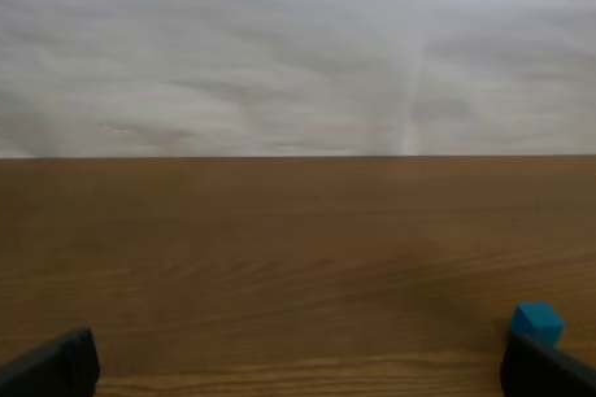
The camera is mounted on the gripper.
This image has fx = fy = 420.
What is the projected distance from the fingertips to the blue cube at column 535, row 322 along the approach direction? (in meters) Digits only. 0.190
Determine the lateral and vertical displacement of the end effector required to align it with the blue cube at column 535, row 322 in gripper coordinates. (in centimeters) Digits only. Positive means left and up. [-17.6, -15.5]
